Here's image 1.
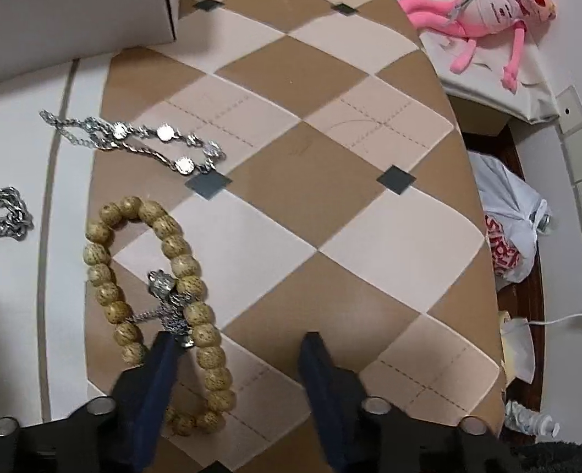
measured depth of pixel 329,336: 12.4 cm
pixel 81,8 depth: 11.1 cm
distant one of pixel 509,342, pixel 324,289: Pixel 509,342
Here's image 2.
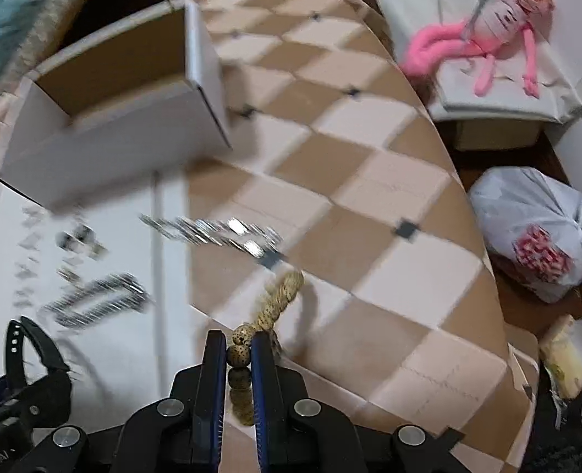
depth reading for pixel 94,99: 28.1 cm
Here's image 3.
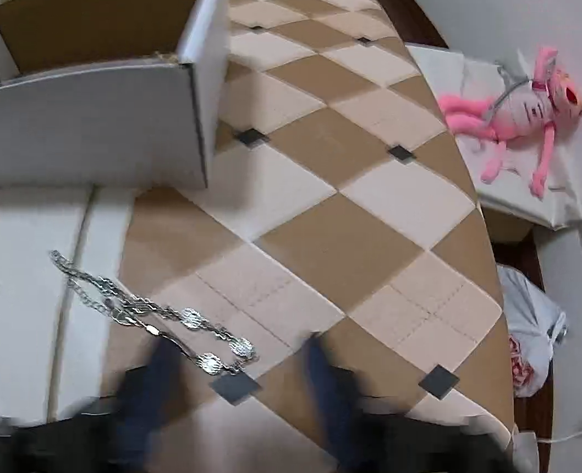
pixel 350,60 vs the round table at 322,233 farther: Pixel 350,60
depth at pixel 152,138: 11.9 cm
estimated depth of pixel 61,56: 18.0 cm
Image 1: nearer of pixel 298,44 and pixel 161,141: Pixel 161,141
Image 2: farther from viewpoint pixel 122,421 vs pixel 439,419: Pixel 122,421
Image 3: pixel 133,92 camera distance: 9.7 cm
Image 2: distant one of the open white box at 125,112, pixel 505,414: The open white box at 125,112
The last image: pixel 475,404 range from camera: 11.7 cm
